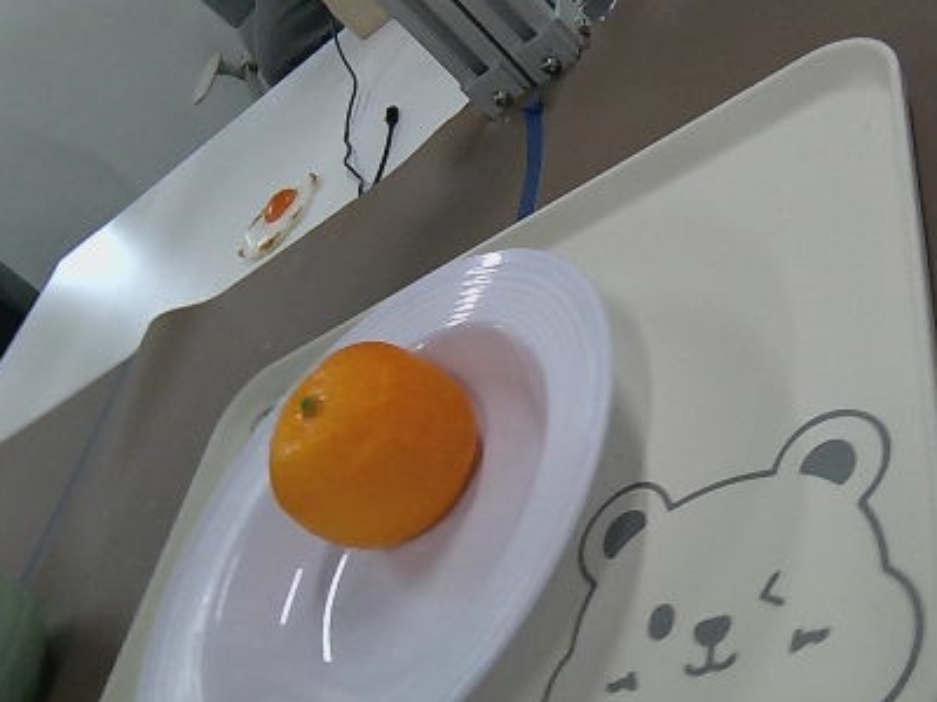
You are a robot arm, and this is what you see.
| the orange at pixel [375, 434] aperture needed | 6.8 cm |
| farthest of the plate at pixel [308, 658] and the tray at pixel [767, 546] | The plate |
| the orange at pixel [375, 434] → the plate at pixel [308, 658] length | 9.8 cm |
